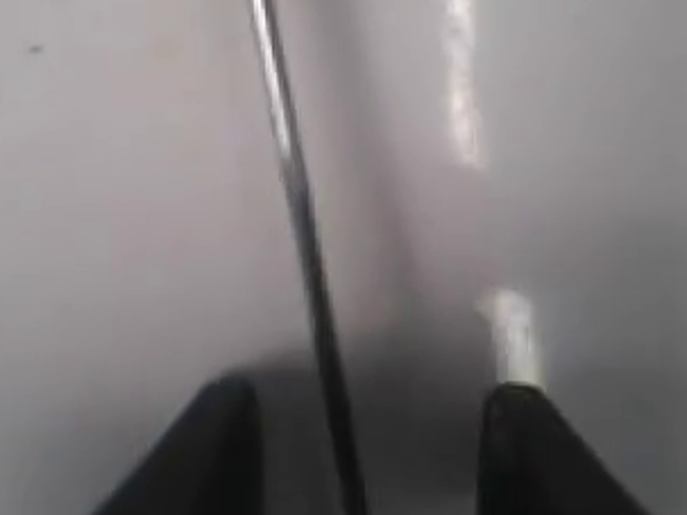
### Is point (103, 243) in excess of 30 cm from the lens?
no

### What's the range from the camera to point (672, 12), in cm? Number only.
12.0

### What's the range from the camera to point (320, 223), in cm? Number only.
11.9

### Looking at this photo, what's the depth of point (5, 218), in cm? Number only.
11.3

